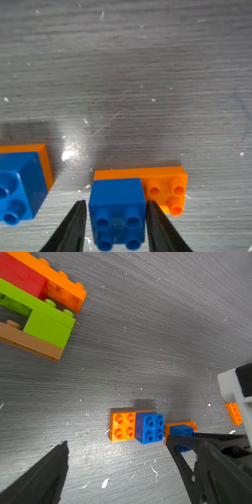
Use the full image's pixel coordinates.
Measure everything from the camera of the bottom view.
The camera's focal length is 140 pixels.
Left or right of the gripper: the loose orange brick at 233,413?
right

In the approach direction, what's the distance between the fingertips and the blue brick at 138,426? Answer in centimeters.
6.9

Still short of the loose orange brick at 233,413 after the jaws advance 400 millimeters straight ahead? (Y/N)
N

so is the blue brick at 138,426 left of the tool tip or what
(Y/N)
N

